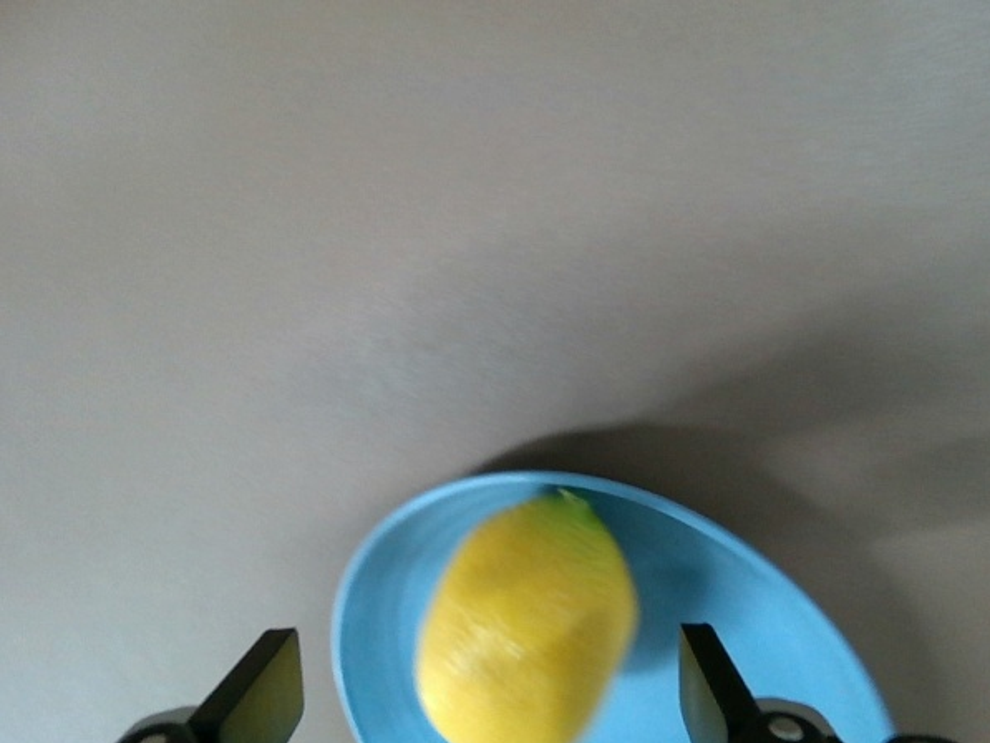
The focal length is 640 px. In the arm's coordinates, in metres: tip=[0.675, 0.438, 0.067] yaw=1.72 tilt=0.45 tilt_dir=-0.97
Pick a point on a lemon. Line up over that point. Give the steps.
Lemon: pixel (528, 637)
Going straight down, the gripper lands at: (511, 608)
Gap right in the image: about 0.005 m
Gap up in the image: about -0.007 m
Image right, in the arm's axes = (cos(yaw), sin(yaw)) = (cos(1.72), sin(1.72)) = (-0.149, 0.989)
Image up, in the arm's axes = (-sin(yaw), cos(yaw)) = (-0.989, -0.149)
Move = gap right * image right + gap up * image up = 0.005 * (-0.149, 0.989) + (-0.007) * (-0.989, -0.149) = (0.006, 0.006) m
Goal = tip + move = (0.675, 0.438) + (0.006, 0.006) = (0.681, 0.444) m
Length of the move = sqrt(0.006^2 + 0.006^2) = 0.008 m
Lined up to begin with (within 0.02 m)? 0.008 < 0.02, so yes
